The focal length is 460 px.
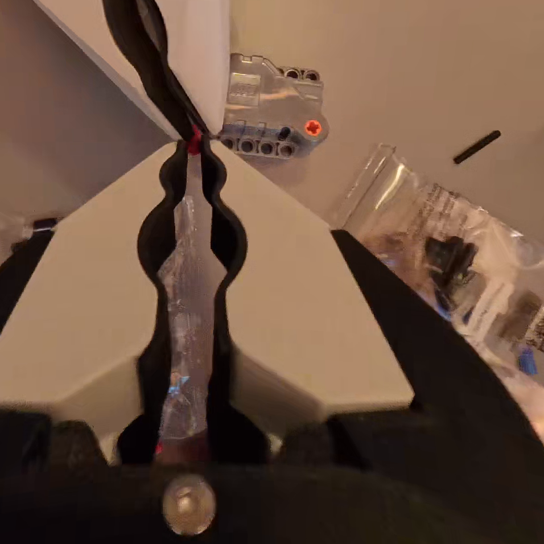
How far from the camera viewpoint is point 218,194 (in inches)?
4.08

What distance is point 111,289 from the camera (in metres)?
0.079

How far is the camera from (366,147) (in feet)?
0.675

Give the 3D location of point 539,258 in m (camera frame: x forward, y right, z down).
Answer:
(0.210, 0.106, -0.010)

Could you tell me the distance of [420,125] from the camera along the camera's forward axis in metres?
0.209

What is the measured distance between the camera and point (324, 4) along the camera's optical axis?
0.200 meters

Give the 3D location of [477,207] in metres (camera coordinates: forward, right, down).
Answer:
(0.209, 0.084, -0.031)

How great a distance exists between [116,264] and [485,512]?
63 mm

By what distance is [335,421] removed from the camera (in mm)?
69

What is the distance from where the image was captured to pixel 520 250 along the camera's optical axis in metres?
0.210

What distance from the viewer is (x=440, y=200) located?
0.209 m

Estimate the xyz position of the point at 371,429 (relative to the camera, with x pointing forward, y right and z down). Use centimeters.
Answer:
(6.9, 1.2, 1.9)

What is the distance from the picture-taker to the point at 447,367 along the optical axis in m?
0.078
